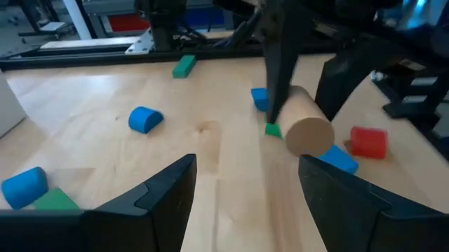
Which direction in the picture, right or left, would the green block at <183, 68> travel if it were pushed directly away from the gripper? Answer in JSON.
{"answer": "left"}
Assuming identical actual sizes, which would cover more pixels: the tan cylinder at <306, 128> or the blue block at <145, 117>? Answer in JSON.
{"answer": "the tan cylinder"}
Which object has less sideways clearance from the picture's left border, the tan cylinder at <306, 128> or the blue block at <145, 117>? Answer in JSON.
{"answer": "the blue block"}
With a barrier placed midway between the green block at <183, 68> and the tan cylinder at <306, 128>, which side of it in the image, left or right, would the arm reach to grab the tan cylinder at <306, 128>? Answer in JSON.
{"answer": "right"}
Moving the blue block at <145, 117> away from the photo's centre by pulling: which side is the puller on, right or left? Answer in JSON.
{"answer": "left"}
If an ultrasonic sensor beside the lens pinged both, which echo would return first: the tan cylinder at <306, 128> or the blue block at <145, 117>? Answer in JSON.
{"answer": "the tan cylinder"}
